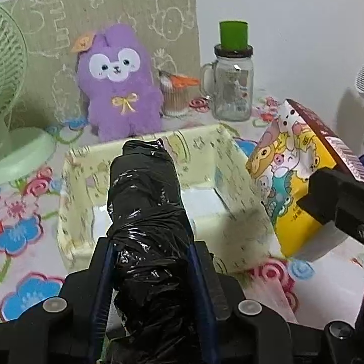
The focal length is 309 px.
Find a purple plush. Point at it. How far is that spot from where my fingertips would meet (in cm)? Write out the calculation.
Where the fingertips would meet: pixel (148, 248), depth: about 13.1 cm
Purple plush: pixel (120, 83), depth: about 52.3 cm
Ahead = object depth - fingertip depth = 52.3 - 13.1 = 39.2 cm
Right of the fingertips: about -4.9 cm
Down from the fingertips: about -18.2 cm
Distance = sqrt(ahead^2 + right^2 + down^2) = sqrt(39.2^2 + (-4.9)^2 + (-18.2)^2) = 43.5 cm
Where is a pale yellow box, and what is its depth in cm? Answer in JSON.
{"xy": [76, 208], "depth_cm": 31.4}
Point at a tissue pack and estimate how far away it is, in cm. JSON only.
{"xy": [286, 179], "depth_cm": 14.1}
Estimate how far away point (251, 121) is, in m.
0.573
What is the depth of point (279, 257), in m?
0.322
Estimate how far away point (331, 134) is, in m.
0.129
